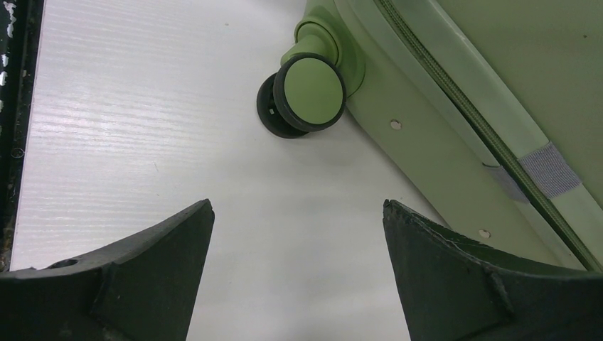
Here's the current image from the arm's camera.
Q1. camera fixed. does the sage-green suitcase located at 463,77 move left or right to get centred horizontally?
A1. left

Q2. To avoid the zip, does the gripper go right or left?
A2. left

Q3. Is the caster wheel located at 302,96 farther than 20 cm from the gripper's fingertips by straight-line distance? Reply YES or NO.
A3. NO

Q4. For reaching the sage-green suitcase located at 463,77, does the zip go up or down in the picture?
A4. up

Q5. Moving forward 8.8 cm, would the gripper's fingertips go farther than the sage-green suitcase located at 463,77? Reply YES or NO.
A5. YES

